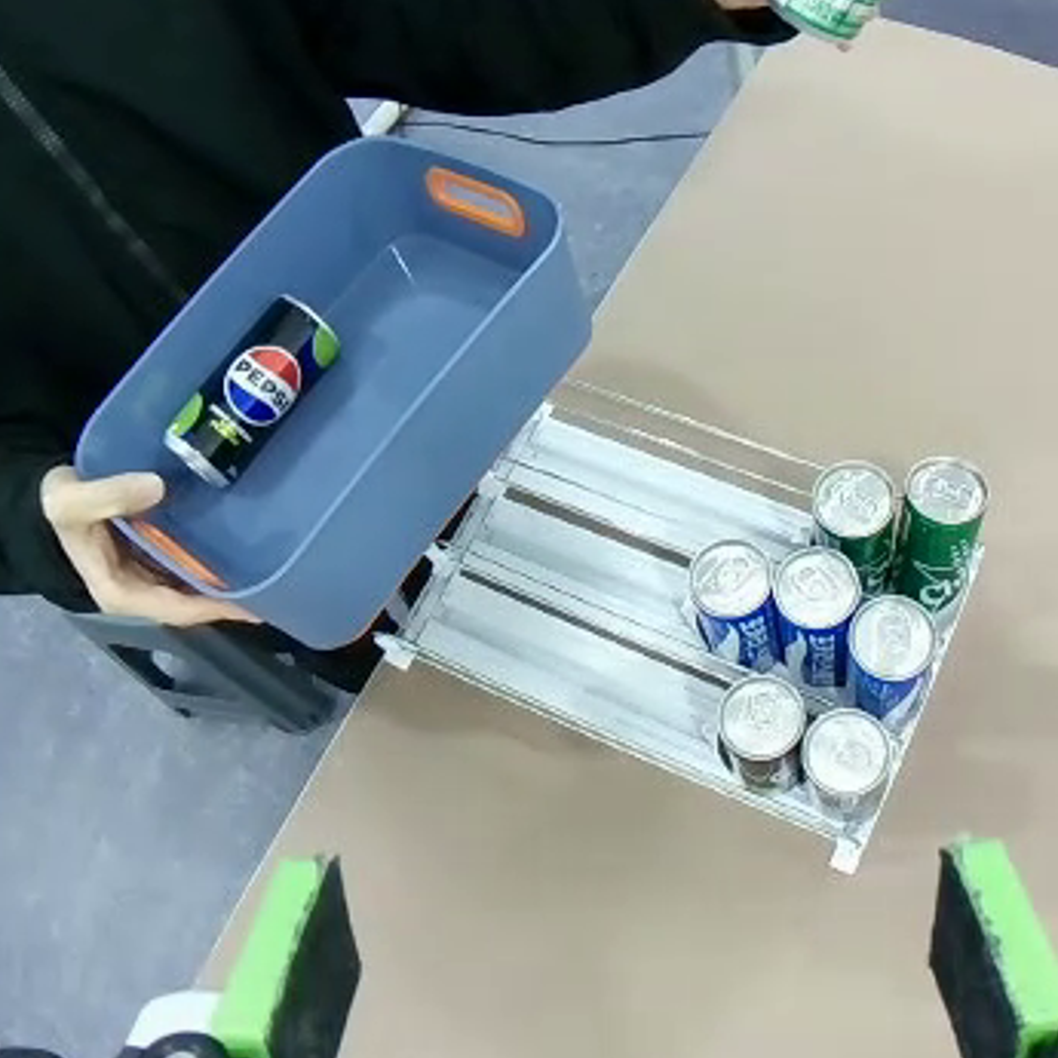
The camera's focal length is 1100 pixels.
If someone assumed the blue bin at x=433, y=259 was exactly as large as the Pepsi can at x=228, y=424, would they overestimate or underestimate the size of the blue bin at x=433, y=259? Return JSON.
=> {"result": "underestimate"}
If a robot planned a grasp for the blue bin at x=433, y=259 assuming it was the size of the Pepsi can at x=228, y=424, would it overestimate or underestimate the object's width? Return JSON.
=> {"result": "underestimate"}
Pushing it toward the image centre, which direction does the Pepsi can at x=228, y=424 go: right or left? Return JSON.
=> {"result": "right"}
